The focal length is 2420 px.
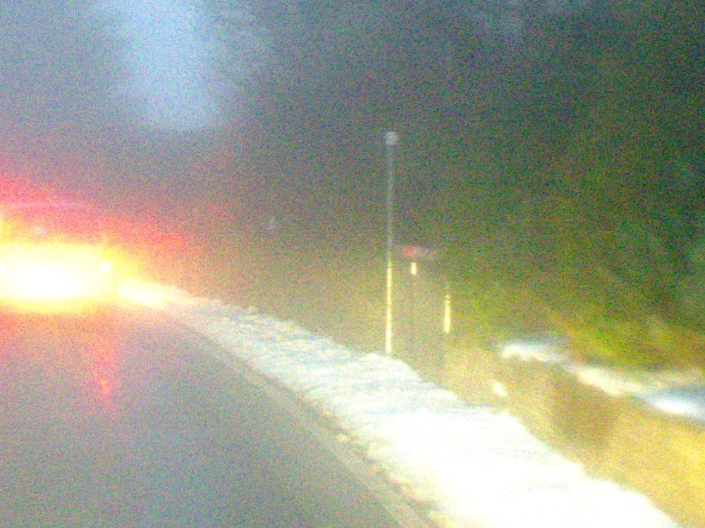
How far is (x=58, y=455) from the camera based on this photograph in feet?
46.6

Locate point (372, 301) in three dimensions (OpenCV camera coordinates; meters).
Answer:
(0.18, 0.33, 21.17)

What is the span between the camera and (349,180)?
72.6ft

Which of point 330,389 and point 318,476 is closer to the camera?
point 318,476

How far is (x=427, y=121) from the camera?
57.7ft

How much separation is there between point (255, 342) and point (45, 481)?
11.8 metres

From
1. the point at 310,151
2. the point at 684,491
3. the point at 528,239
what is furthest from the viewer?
the point at 310,151

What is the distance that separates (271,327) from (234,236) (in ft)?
30.3

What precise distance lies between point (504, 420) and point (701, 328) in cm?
289

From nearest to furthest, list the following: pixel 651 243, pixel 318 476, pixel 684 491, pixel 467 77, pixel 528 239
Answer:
pixel 684 491, pixel 651 243, pixel 318 476, pixel 528 239, pixel 467 77

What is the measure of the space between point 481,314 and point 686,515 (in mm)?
5893

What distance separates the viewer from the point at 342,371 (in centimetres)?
1963

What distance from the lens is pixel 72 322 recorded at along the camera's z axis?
26851 mm

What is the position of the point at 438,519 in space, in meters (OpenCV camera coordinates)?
(0.41, 1.22, 11.66)

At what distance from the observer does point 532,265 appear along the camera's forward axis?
1589 centimetres

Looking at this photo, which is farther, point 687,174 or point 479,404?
point 479,404

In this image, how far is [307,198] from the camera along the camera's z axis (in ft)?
85.5

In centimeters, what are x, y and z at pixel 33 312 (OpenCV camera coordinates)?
(-354, 53, 2671)

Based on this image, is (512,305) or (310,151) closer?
(512,305)

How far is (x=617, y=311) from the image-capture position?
1224 centimetres

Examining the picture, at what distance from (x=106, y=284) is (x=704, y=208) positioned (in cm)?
1571

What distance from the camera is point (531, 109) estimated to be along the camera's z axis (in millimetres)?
16773

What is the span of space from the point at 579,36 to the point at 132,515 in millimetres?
6311
